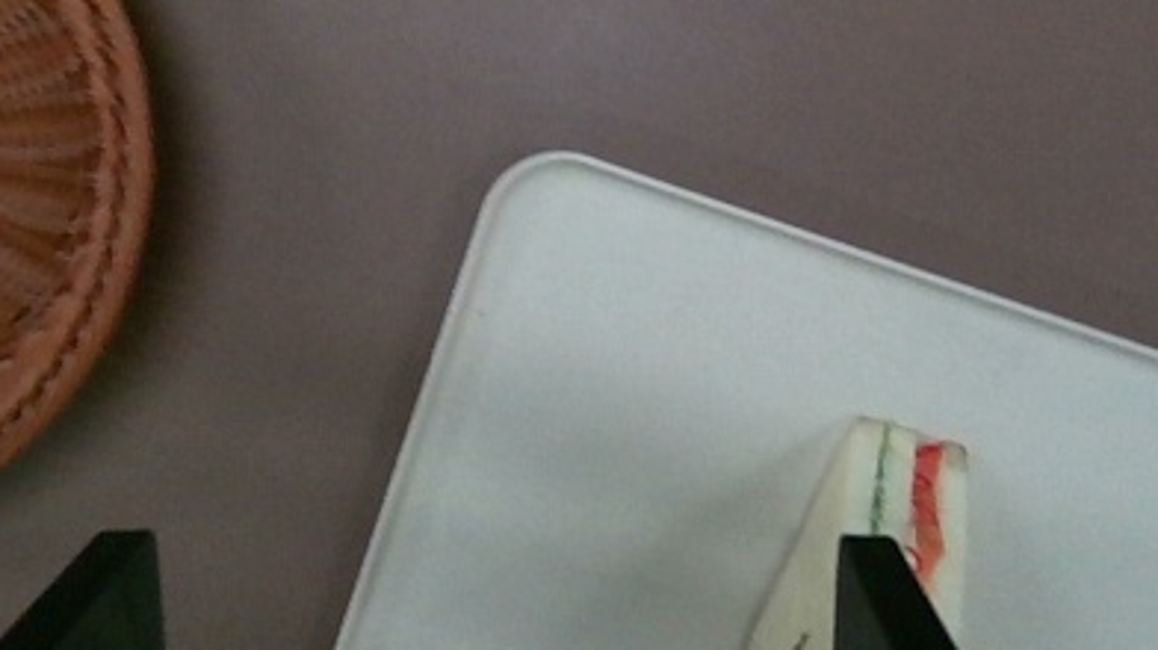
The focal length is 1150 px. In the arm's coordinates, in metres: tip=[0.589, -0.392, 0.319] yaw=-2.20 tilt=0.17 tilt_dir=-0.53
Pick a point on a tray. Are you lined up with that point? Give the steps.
Tray: pixel (615, 344)
Going straight down, the gripper lands at: (573, 315)
Offset right in the picture ≈ 0.017 m
Offset up in the picture ≈ -0.012 m
Picture right, in the arm's axes = (cos(yaw), sin(yaw)) = (cos(-2.20), sin(-2.20)) = (-0.589, -0.808)
Picture up, in the arm's axes = (-sin(yaw), cos(yaw)) = (0.808, -0.589)
Move = offset right × picture right + offset up × picture up = 0.017 × (-0.589, -0.808) + (-0.012) × (0.808, -0.589) = (-0.020, -0.007) m
Goal = tip + move = (0.589, -0.392) + (-0.020, -0.007) = (0.569, -0.399) m
Length of the move = √((-0.020)² + (-0.007)²) = 0.021 m
Lined up (within 0.02 m)? 0.021 ≥ 0.02, so no
